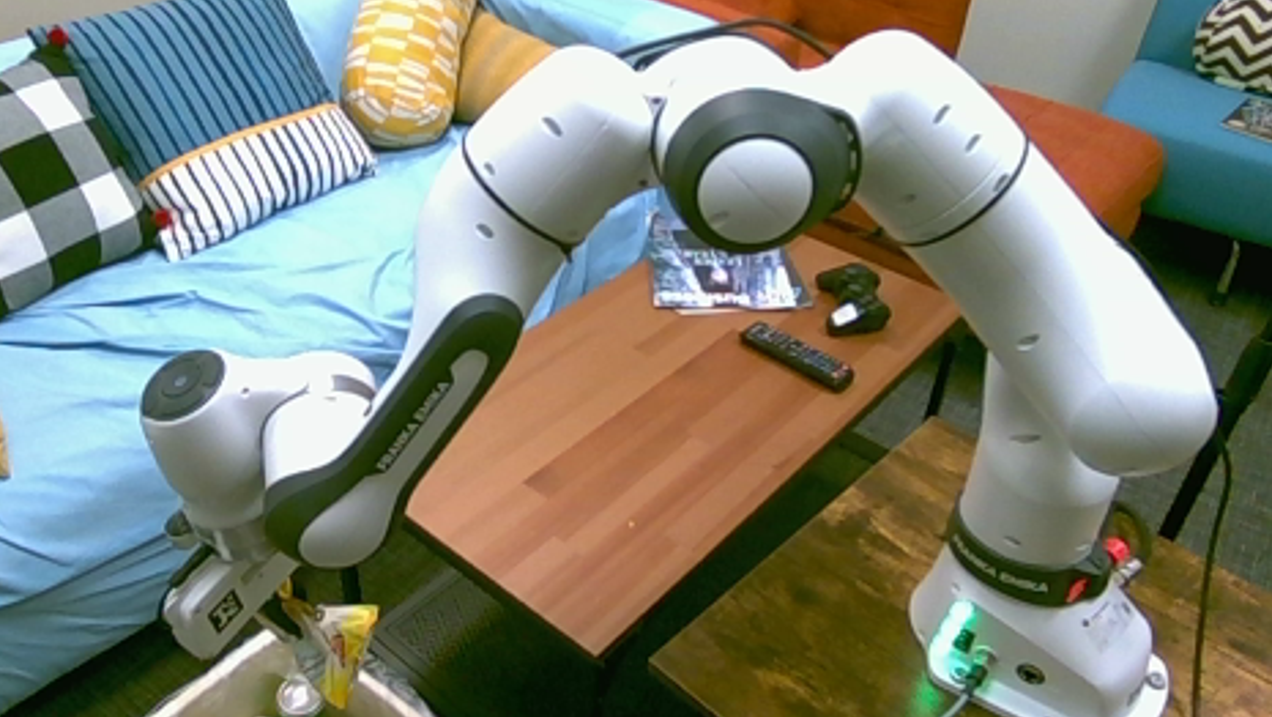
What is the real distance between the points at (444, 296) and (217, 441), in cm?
21.5
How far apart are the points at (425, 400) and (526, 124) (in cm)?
19.9
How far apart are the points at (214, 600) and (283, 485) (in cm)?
18.3
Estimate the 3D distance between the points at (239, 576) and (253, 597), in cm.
3.3
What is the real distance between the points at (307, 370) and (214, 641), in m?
0.259
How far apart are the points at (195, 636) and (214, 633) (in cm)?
2.2
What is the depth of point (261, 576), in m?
0.941
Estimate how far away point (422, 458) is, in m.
0.775
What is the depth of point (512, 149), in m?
0.719
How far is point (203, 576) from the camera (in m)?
0.896
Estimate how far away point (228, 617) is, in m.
0.921
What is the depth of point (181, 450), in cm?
80.3
